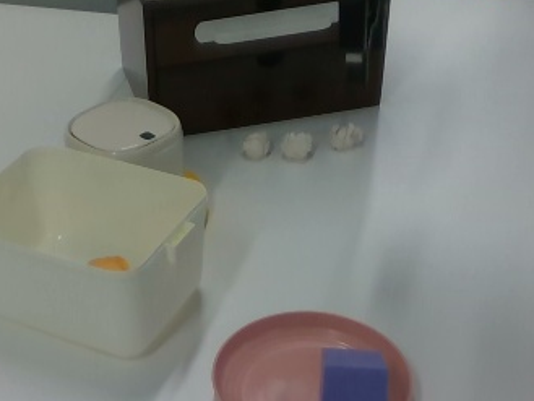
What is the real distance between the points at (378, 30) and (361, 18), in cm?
12.8
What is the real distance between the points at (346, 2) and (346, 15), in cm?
1.3
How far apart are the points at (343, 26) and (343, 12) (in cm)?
1.5
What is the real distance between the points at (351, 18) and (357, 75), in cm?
7.0
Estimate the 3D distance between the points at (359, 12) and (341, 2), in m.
0.02
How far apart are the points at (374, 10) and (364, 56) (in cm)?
4.7
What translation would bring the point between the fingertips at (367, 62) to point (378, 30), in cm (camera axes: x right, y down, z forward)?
1.7, -4.0, 1.9
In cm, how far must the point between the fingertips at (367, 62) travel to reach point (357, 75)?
5.7
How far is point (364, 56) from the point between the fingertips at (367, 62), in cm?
5.8
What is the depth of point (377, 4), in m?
1.02
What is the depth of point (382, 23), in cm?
110.2
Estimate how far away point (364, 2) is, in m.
0.98
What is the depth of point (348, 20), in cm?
99.5
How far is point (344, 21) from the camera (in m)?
1.00
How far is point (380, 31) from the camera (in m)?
1.11
